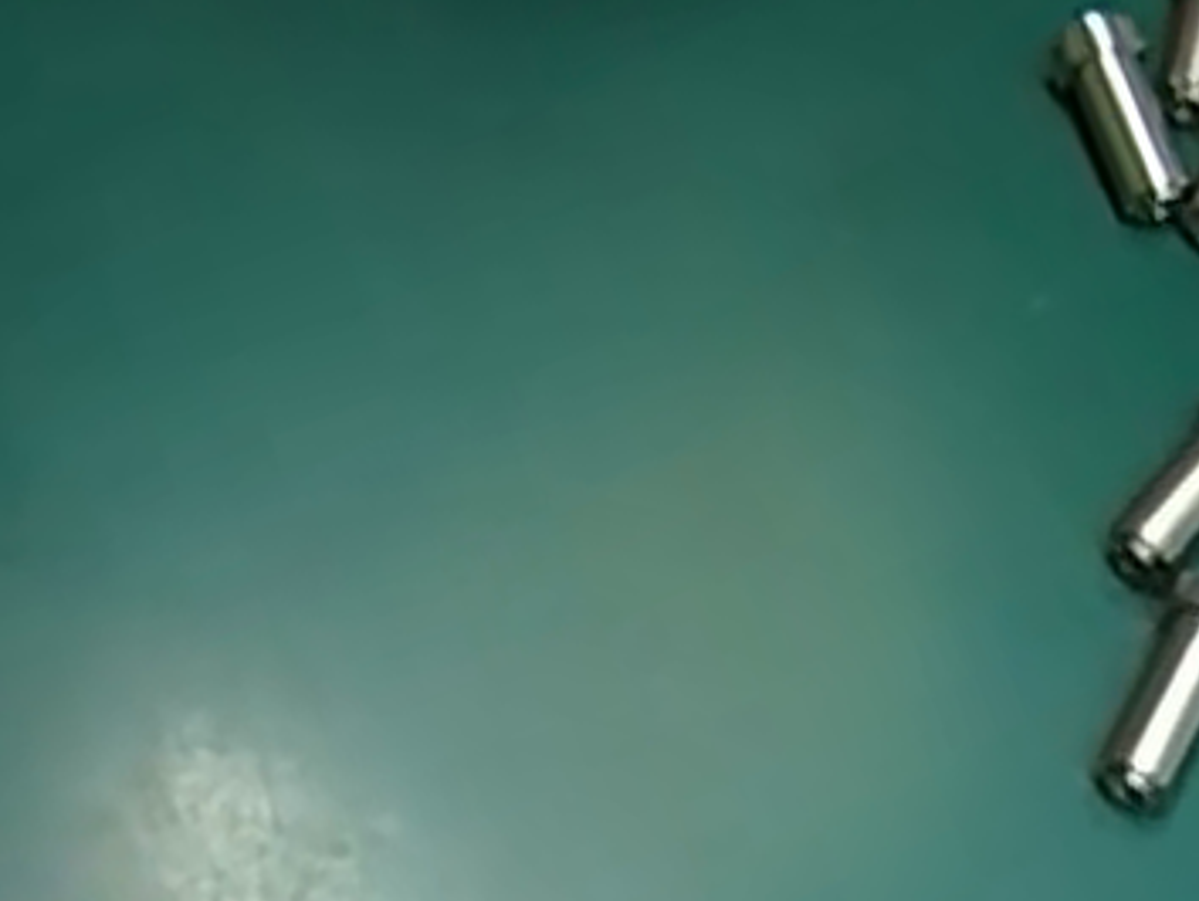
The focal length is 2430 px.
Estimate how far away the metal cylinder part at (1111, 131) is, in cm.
30.9
